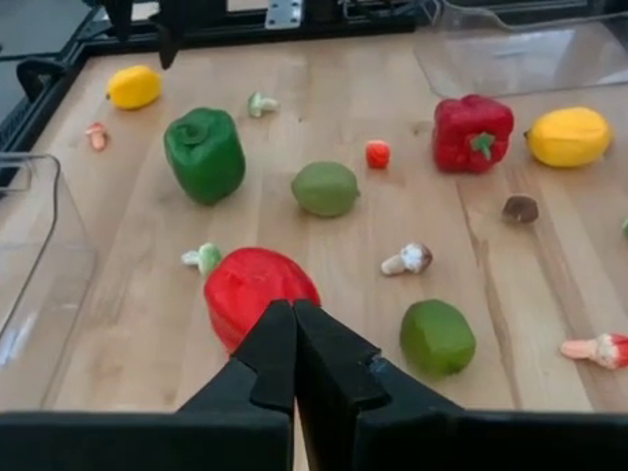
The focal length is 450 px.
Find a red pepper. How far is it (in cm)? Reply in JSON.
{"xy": [472, 118], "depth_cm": 40.0}
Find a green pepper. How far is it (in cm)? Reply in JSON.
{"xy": [201, 143], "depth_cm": 40.4}
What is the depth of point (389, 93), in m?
0.536
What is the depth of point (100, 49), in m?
0.696
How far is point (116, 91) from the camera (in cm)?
56.8
